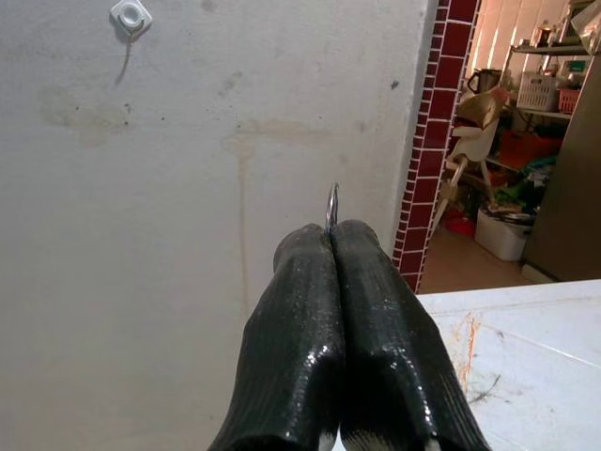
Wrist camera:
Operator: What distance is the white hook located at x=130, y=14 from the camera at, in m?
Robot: Around 0.491 meters.
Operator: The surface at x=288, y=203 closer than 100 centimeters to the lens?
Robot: Yep
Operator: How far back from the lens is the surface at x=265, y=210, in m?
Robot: Somewhere near 0.654 meters.
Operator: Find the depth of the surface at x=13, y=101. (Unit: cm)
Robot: About 50.5 centimeters from the camera.
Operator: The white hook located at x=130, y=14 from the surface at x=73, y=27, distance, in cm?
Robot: They're about 7.5 centimeters apart.
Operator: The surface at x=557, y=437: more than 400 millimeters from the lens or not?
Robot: Nope
